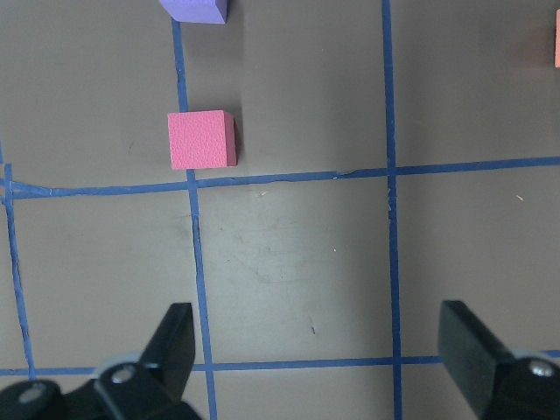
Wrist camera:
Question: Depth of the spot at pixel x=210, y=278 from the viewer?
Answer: 51.4 cm.

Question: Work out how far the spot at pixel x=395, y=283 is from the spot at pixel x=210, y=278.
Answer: 22.9 cm.

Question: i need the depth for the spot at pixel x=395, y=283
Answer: 50.3 cm.

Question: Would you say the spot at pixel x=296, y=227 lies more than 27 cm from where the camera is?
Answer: Yes.

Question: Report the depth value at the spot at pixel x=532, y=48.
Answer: 45.9 cm.

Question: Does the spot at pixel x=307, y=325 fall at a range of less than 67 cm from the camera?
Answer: Yes.

